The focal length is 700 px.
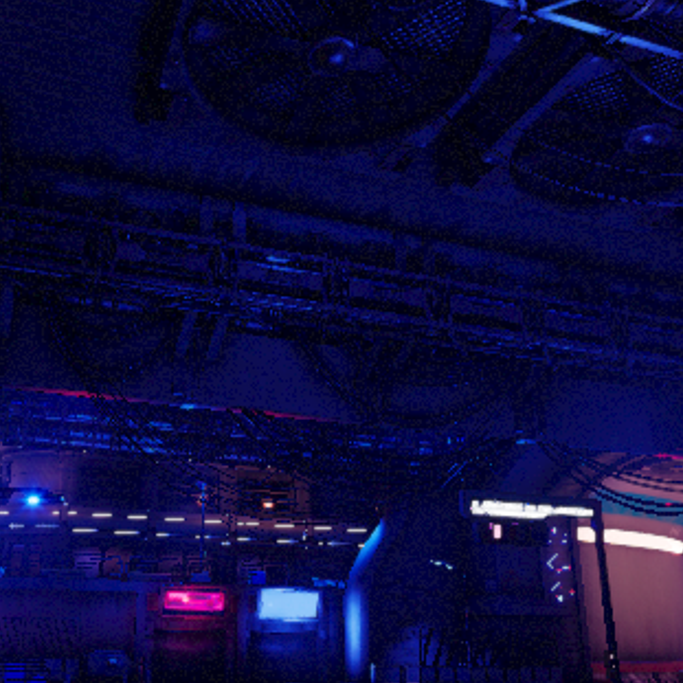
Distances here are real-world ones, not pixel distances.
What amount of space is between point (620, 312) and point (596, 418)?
4.96m

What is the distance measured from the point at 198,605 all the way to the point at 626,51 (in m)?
30.7

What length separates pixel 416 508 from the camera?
3965 centimetres

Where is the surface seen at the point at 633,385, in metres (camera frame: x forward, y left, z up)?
(24.09, -9.02, -1.58)

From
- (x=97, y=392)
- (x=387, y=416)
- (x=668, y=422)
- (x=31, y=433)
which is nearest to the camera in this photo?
(x=97, y=392)

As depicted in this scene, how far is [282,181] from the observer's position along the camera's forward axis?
53.3 feet

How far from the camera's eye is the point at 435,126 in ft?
42.2

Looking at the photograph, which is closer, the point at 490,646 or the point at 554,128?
the point at 554,128

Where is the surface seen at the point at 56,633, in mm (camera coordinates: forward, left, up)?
(30954, 13794, -14124)

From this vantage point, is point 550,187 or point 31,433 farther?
point 31,433

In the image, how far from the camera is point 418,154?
51.6 feet

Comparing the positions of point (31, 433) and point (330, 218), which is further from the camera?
point (31, 433)

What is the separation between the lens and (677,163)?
15.6 meters

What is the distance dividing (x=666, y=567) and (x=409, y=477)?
1940cm

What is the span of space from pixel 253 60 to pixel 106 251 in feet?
14.9

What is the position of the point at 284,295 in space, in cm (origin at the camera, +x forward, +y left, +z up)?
(1540, 135, 93)

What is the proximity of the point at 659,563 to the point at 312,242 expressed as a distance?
36600mm

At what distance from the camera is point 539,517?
77.8ft

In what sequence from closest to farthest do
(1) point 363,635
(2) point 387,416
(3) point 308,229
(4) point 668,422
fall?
(3) point 308,229 → (2) point 387,416 → (4) point 668,422 → (1) point 363,635

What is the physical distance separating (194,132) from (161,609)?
1080 inches

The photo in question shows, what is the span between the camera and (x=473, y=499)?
899 inches

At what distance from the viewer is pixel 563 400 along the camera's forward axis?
2213cm

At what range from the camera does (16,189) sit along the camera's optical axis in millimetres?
14493
